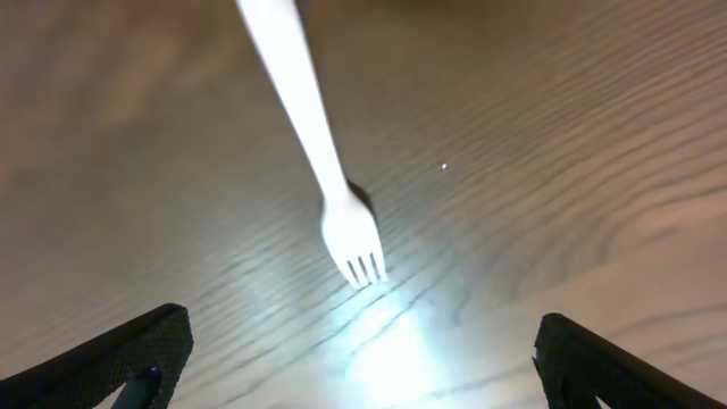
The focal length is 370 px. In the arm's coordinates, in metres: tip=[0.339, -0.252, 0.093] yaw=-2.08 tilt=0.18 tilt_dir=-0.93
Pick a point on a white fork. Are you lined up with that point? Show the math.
White fork: at (270, 17)
Spot straight below the gripper: (347, 221)
Gap right in the image ≈ -0.033 m
Gap up in the image ≈ 0.095 m
Image right, in the arm's axes = (cos(yaw), sin(yaw)) = (cos(-2.08), sin(-2.08)) = (-0.487, -0.873)
Image up, in the arm's axes = (-sin(yaw), cos(yaw)) = (0.873, -0.487)
Move = gap right × image right + gap up × image up = -0.033 × (-0.487, -0.873) + 0.095 × (0.873, -0.487) = (0.099, -0.017) m
Goal = tip + move = (0.339, -0.252) + (0.099, -0.017) = (0.438, -0.269) m
Length of the move = √(0.099² + (-0.017)²) = 0.100 m
Lined up (within 0.02 m)? 0.100 ≥ 0.02, so no
